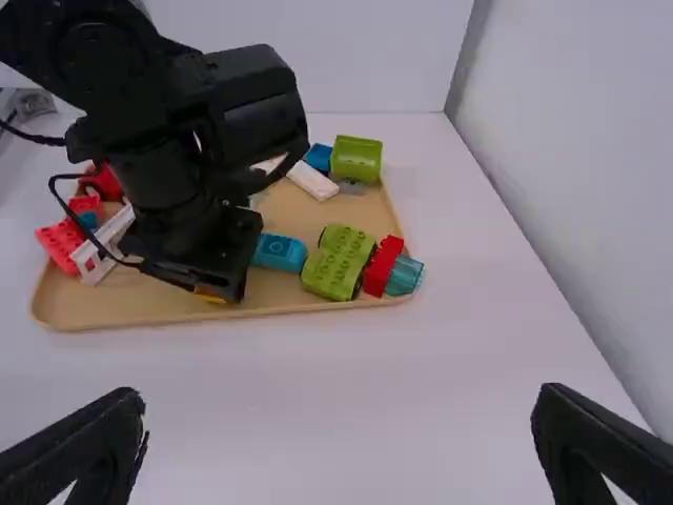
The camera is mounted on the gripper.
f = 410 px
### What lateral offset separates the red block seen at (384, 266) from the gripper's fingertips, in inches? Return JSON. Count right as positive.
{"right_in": 1.8}

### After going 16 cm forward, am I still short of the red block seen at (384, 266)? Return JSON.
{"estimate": true}

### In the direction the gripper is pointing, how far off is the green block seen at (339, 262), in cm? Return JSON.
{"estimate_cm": 31.9}

